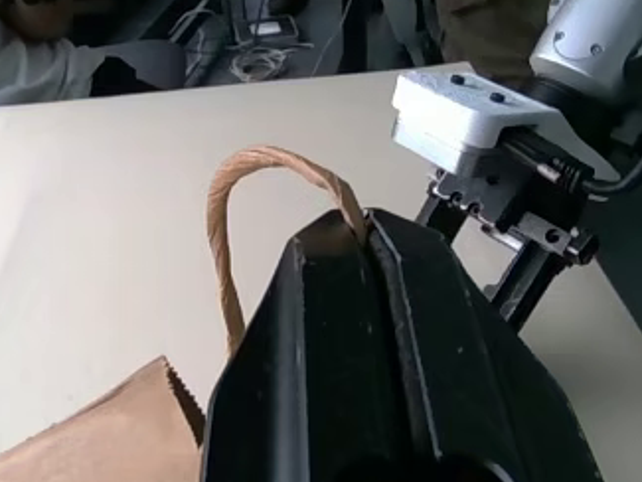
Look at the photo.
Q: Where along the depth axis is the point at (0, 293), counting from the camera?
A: 41.7cm
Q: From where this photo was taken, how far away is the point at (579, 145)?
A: 27.6cm
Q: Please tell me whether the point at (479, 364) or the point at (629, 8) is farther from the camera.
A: The point at (629, 8)
